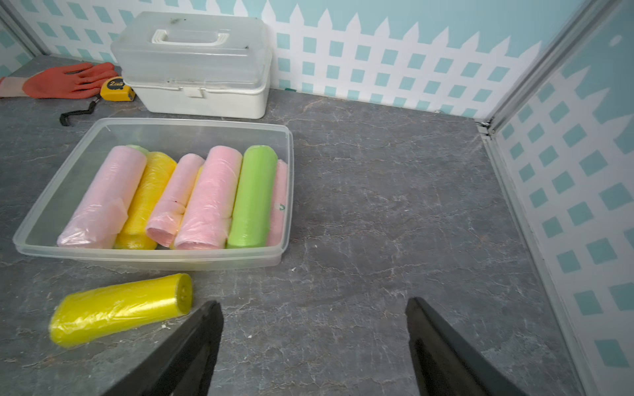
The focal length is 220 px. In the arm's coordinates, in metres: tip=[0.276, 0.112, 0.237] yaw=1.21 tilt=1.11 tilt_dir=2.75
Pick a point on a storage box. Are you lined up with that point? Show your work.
Storage box: at (177, 138)
Spot straight below the gripper: (302, 352)
Offset right in the image ≈ -0.220 m
Offset up in the image ≈ 0.271 m
Image right, in the arm's axes = (cos(yaw), sin(yaw)) = (cos(1.21), sin(1.21)) = (0.353, 0.936)
Image up, in the arm's axes = (-sin(yaw), cos(yaw)) = (-0.936, 0.353)
Move = offset right * image right + offset up * image up = -0.220 * (0.353, 0.936) + 0.271 * (-0.936, 0.353) = (-0.331, -0.110) m
Target = tip + move = (0.276, 0.112) + (-0.331, -0.110) = (-0.055, 0.002) m
Distance to move = sqrt((-0.331)^2 + (-0.110)^2) = 0.349 m
Lined up (within 0.02 m)? 0.349 >= 0.02, so no
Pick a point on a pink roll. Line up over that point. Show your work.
Pink roll: at (100, 216)
Spot straight below the gripper: (302, 352)
Offset right in the image ≈ -0.248 m
Offset up in the image ≈ 0.118 m
Image right, in the arm's axes = (cos(yaw), sin(yaw)) = (cos(1.21), sin(1.21)) = (0.353, 0.936)
Image up, in the arm's axes = (-sin(yaw), cos(yaw)) = (-0.936, 0.353)
Move = offset right * image right + offset up * image up = -0.248 * (0.353, 0.936) + 0.118 * (-0.936, 0.353) = (-0.198, -0.190) m
Target = tip + move = (0.276, 0.112) + (-0.198, -0.190) = (0.078, -0.078) m
Distance to move = sqrt((-0.198)^2 + (-0.190)^2) = 0.274 m
Already lined up (within 0.02 m)? 0.274 >= 0.02, so no
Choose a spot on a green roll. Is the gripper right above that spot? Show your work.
Green roll: at (254, 195)
Spot straight below the gripper: (302, 352)
Offset right in the image ≈ -0.072 m
Offset up in the image ≈ 0.156 m
Image right, in the arm's axes = (cos(yaw), sin(yaw)) = (cos(1.21), sin(1.21)) = (0.353, 0.936)
Image up, in the arm's axes = (-sin(yaw), cos(yaw)) = (-0.936, 0.353)
Move = offset right * image right + offset up * image up = -0.072 * (0.353, 0.936) + 0.156 * (-0.936, 0.353) = (-0.171, -0.012) m
Target = tip + move = (0.276, 0.112) + (-0.171, -0.012) = (0.105, 0.100) m
Distance to move = sqrt((-0.171)^2 + (-0.012)^2) = 0.171 m
Lined up (within 0.02 m)? 0.171 >= 0.02, so no
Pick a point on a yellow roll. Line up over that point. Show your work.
Yellow roll: at (93, 314)
Spot straight below the gripper: (302, 352)
Offset right in the image ≈ -0.236 m
Offset up in the image ≈ 0.028 m
Image right, in the arm's axes = (cos(yaw), sin(yaw)) = (cos(1.21), sin(1.21)) = (0.353, 0.936)
Image up, in the arm's axes = (-sin(yaw), cos(yaw)) = (-0.936, 0.353)
Move = offset right * image right + offset up * image up = -0.236 * (0.353, 0.936) + 0.028 * (-0.936, 0.353) = (-0.110, -0.211) m
Target = tip + move = (0.276, 0.112) + (-0.110, -0.211) = (0.166, -0.099) m
Distance to move = sqrt((-0.110)^2 + (-0.211)^2) = 0.238 m
Already lined up (within 0.02 m)? 0.238 >= 0.02, so no
